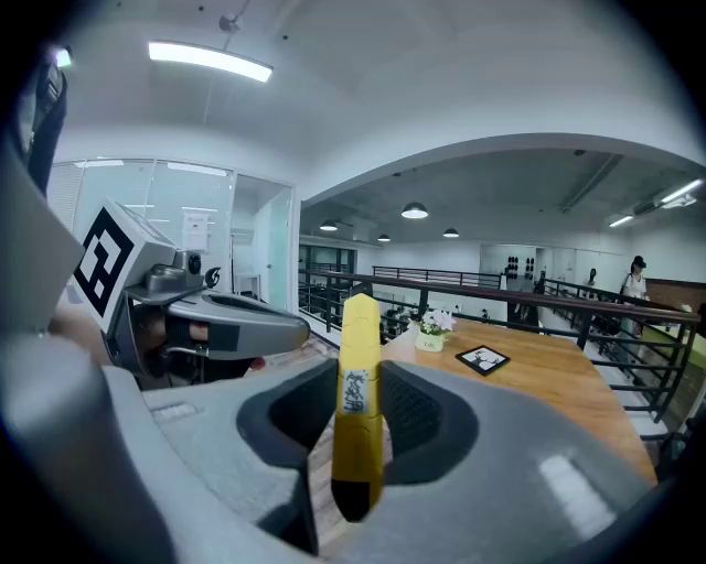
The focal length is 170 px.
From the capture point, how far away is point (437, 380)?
71 mm

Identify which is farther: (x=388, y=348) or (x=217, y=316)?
(x=388, y=348)

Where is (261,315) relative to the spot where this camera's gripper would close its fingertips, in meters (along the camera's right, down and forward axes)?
(-0.061, -0.026, 0.004)

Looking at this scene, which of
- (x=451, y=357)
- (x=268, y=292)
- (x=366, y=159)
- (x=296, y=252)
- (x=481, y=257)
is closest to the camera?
(x=451, y=357)

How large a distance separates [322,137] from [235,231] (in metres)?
3.21

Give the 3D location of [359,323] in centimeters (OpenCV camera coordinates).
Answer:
(0.3, 3.3, 12.0)

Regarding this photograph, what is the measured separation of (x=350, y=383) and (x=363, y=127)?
2653mm

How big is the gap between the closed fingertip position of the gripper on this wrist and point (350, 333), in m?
0.02

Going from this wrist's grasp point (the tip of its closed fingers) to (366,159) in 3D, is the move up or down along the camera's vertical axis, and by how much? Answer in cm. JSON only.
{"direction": "up", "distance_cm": 150.6}

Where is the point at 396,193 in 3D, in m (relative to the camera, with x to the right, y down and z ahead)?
(1.220, -2.528, 4.532)

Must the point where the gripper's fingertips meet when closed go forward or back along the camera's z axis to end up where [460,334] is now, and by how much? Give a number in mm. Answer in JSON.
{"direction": "forward", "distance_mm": 742}

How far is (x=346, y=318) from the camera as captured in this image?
0.12 m

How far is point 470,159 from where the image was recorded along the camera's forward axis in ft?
8.46

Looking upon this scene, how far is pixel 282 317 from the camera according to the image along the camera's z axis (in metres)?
0.12

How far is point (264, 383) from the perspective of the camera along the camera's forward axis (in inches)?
2.53

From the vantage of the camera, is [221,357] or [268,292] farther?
[268,292]

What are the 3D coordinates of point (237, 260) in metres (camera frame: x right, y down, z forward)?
(-3.158, -0.488, 3.924)

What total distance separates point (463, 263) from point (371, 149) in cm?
588.0

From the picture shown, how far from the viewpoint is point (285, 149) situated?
2282 millimetres

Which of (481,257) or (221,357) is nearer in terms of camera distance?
(221,357)

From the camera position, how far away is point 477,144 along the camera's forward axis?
1007 mm

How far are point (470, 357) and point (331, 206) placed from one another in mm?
6044

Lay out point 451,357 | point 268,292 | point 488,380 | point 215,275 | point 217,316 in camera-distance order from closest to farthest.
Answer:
1. point 217,316
2. point 488,380
3. point 451,357
4. point 215,275
5. point 268,292

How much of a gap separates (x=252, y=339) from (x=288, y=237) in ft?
9.53

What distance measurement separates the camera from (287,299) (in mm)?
2816

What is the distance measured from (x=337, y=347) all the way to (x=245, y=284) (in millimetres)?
3512

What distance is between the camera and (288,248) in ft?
8.91
